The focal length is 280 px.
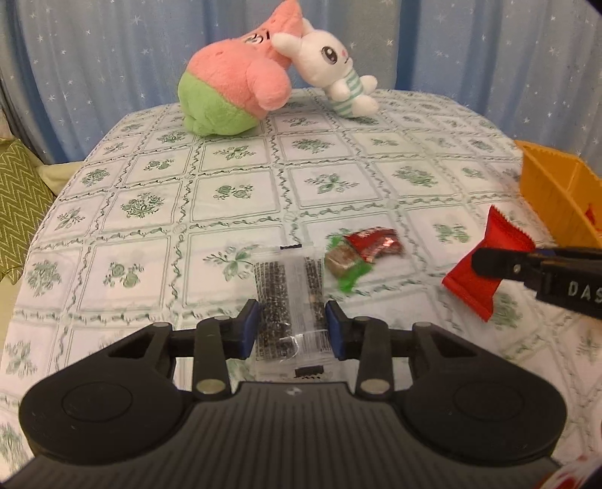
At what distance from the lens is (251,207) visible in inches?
10.22

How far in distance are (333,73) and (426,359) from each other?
0.388 m

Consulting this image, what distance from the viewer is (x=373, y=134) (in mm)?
374

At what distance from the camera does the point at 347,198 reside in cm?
26.9

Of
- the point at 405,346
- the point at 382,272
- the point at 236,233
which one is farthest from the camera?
the point at 236,233

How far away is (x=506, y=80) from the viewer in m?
0.542

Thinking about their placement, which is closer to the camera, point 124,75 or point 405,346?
point 405,346

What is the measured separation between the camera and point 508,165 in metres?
0.339

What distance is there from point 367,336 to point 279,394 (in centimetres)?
4.0

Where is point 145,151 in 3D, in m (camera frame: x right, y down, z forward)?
(-0.214, -0.126, 0.352)

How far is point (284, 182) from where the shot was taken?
11.34 inches

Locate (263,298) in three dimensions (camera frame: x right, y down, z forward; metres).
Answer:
(-0.016, 0.032, 0.147)

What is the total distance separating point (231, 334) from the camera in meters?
0.096

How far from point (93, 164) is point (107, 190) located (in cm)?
10.5

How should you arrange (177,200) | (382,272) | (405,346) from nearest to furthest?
(405,346)
(382,272)
(177,200)

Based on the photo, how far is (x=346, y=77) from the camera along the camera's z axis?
0.368 metres

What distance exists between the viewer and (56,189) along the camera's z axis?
0.743 metres

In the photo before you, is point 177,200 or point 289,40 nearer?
point 177,200

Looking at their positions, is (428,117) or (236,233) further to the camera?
(428,117)

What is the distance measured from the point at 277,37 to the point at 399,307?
1.177 feet

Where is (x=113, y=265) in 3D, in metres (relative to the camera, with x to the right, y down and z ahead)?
(-0.158, 0.024, 0.210)

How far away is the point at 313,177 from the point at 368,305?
15.5cm

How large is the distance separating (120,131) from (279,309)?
1.569 ft
